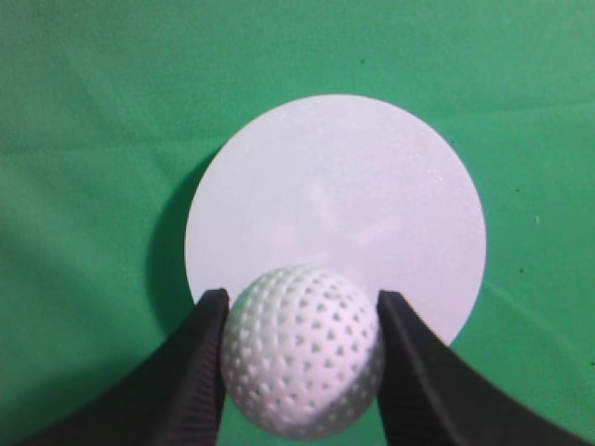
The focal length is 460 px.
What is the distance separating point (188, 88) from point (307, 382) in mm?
139

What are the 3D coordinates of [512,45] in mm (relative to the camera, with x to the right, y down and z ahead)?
(85, -64, 183)

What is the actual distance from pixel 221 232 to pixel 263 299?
0.08 m

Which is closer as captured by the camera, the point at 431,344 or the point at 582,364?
the point at 431,344

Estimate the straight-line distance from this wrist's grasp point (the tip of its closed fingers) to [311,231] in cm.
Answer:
6.2

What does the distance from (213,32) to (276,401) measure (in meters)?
0.15

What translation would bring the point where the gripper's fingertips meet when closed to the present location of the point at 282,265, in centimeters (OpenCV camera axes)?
(-0.8, -0.9, 5.8)

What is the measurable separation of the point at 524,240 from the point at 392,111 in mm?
73

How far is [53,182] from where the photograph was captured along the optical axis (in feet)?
0.64

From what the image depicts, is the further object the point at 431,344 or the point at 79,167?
the point at 79,167

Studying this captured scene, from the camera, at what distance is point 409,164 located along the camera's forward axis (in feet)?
0.59

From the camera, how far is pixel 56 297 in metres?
0.19

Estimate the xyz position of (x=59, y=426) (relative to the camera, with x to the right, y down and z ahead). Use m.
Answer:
(-0.033, 0.030, 0.063)

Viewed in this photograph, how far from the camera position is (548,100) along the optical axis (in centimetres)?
18.2

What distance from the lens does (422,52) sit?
18.5 cm

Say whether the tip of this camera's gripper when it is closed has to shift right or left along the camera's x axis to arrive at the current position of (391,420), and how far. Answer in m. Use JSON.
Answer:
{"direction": "right", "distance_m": 0.018}

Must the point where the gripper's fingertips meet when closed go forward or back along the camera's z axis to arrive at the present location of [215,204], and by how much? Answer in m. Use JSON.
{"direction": "forward", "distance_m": 0.054}

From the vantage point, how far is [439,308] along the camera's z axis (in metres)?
0.18

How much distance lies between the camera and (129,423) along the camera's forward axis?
64 millimetres

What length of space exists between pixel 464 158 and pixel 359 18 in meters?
0.07

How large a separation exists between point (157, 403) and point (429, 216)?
0.442ft

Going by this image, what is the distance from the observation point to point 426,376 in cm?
8.0

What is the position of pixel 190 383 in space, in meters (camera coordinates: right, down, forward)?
(-0.018, 0.029, 0.076)

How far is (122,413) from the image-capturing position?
0.07 m
